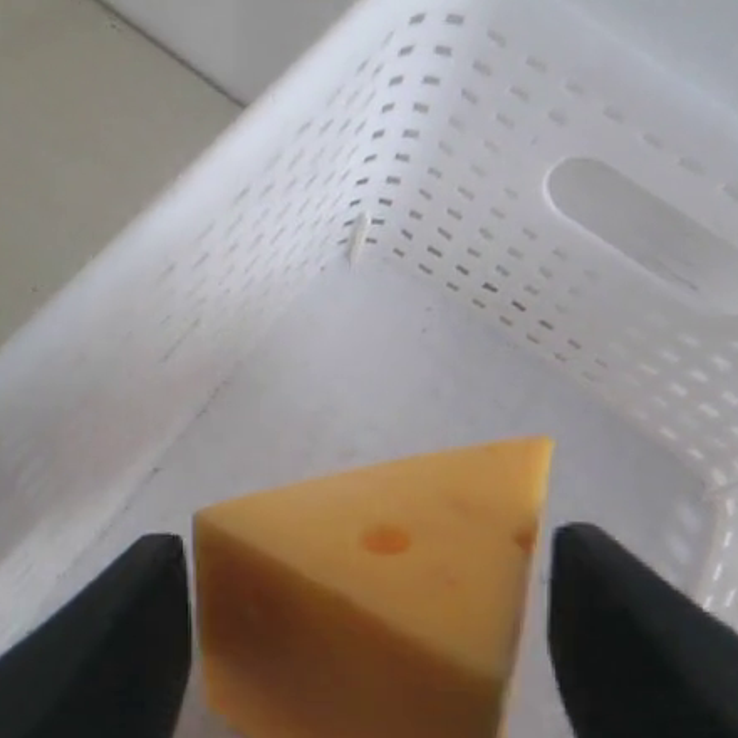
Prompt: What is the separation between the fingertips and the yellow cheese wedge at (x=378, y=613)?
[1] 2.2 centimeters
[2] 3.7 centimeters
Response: [1] 2.2 centimeters

